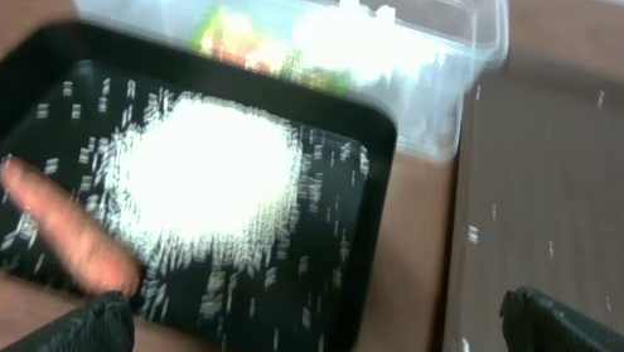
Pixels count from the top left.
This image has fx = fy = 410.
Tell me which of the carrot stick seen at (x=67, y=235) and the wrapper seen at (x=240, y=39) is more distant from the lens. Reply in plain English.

Of the carrot stick seen at (x=67, y=235) and the wrapper seen at (x=240, y=39), the one with the larger depth is the wrapper.

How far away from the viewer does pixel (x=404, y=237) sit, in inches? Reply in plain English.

From the viewpoint of this photo, pixel (x=404, y=237) is 11.2 in away.

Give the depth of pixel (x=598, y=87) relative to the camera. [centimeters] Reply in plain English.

The estimated depth of pixel (x=598, y=87) from the camera is 40.5 cm.

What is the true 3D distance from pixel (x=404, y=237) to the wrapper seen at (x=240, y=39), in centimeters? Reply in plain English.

The 3D distance between pixel (x=404, y=237) and the wrapper seen at (x=240, y=39) comes to 18.4 cm.

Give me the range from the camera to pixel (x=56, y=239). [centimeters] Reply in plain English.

Seen from the camera, pixel (x=56, y=239) lies at a depth of 23.0 cm.

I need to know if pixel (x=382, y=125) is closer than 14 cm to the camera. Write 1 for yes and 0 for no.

0

